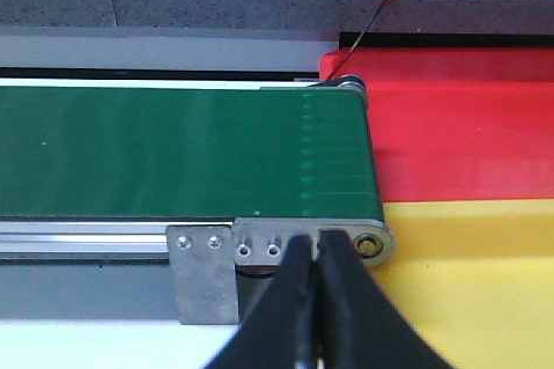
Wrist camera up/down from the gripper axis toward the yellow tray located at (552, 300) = Down.
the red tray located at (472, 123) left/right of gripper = Right.
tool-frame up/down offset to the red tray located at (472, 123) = Down by 113 millimeters.
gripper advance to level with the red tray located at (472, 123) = 390 millimeters.
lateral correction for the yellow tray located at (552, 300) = Right.
